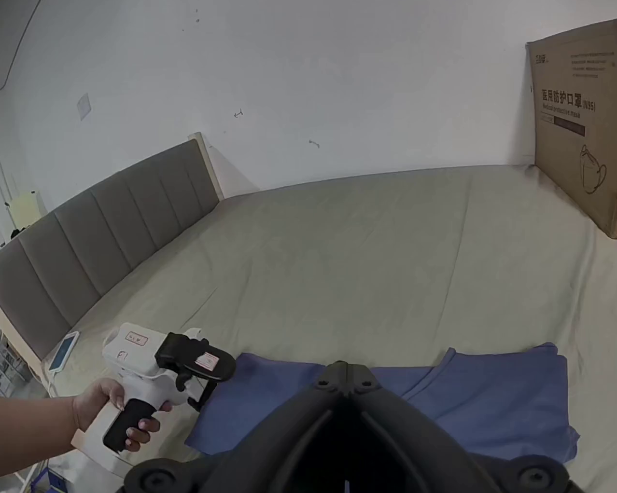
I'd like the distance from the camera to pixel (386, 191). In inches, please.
roughly 34.2 inches
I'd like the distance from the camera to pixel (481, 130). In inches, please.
roughly 33.6 inches
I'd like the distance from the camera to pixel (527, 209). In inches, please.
roughly 21.6 inches
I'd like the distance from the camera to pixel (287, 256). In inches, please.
roughly 26.1 inches
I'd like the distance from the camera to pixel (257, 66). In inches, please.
roughly 40.3 inches
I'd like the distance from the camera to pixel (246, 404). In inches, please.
roughly 12.6 inches
